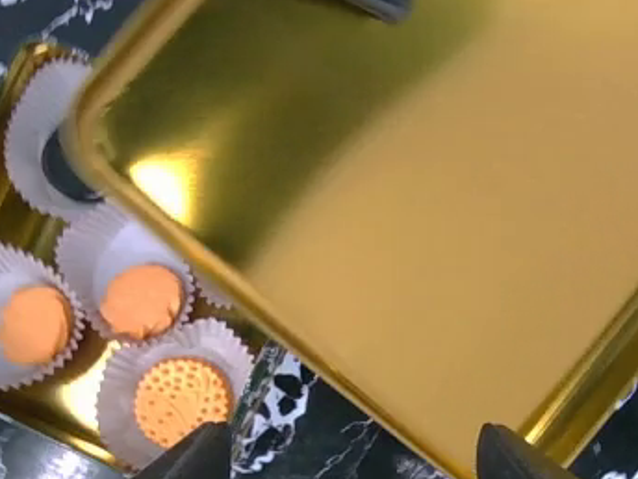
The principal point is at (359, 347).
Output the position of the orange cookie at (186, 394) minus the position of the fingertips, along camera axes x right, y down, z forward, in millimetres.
[-84, 4, 209]
